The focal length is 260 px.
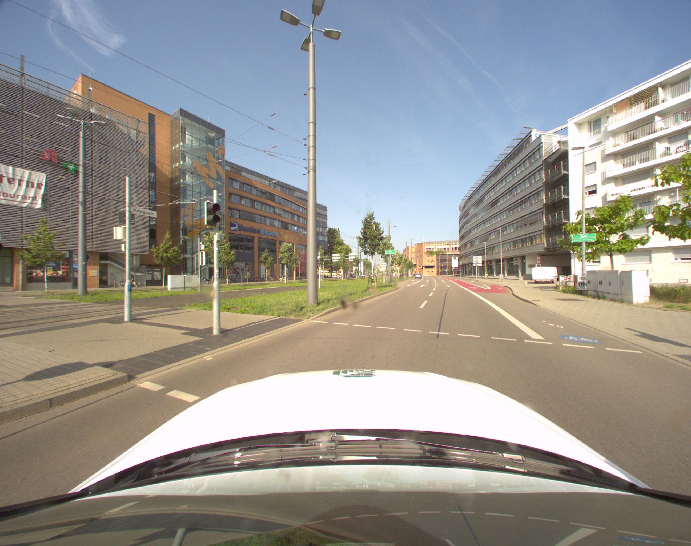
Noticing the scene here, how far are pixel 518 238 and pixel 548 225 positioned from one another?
8011mm

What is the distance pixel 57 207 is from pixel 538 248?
6420 cm

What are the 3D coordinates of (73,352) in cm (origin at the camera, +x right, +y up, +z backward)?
(-511, -148, -477)

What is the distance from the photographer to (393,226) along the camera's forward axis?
130 feet

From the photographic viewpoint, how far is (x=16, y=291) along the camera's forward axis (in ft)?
91.0

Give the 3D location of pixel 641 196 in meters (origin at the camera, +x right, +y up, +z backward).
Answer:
(32.15, 8.22, -28.55)

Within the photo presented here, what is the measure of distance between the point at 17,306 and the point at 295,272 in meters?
62.1

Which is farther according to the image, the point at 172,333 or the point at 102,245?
the point at 102,245

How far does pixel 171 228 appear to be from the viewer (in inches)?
1780

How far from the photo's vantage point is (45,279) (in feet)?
96.8

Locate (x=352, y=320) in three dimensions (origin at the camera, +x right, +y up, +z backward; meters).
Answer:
(0.07, -1.53, -8.14)

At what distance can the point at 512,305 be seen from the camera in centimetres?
1203

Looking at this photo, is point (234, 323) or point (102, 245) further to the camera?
point (102, 245)

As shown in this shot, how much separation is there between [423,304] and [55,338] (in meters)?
11.8

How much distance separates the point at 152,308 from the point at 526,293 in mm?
21357

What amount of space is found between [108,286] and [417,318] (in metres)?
44.0

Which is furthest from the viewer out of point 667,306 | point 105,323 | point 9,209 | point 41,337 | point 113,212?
point 113,212

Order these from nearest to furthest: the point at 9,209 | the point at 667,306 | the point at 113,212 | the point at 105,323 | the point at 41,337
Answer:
the point at 41,337
the point at 105,323
the point at 667,306
the point at 9,209
the point at 113,212

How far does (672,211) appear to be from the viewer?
9.97m

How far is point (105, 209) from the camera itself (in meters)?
36.1

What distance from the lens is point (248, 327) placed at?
6.97 m

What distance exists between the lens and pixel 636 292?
1055 centimetres
